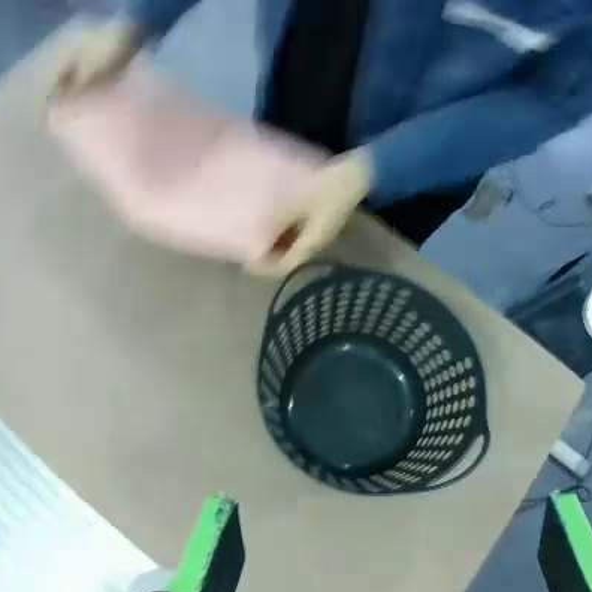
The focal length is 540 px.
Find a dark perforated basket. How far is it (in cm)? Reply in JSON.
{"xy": [371, 381], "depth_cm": 76.5}
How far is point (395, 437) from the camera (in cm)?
75.3
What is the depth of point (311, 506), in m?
0.720
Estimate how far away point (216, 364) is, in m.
0.737
